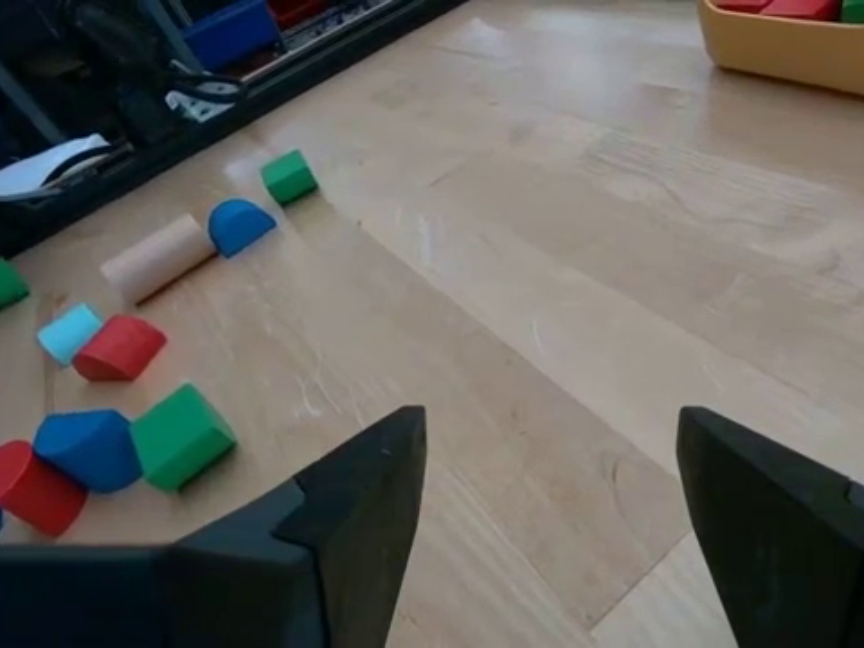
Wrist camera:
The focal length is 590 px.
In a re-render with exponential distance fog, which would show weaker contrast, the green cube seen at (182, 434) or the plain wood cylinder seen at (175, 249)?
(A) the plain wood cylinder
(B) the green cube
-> A
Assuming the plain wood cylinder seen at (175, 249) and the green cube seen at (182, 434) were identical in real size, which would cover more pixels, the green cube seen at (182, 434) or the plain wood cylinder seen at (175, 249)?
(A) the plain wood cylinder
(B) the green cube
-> B
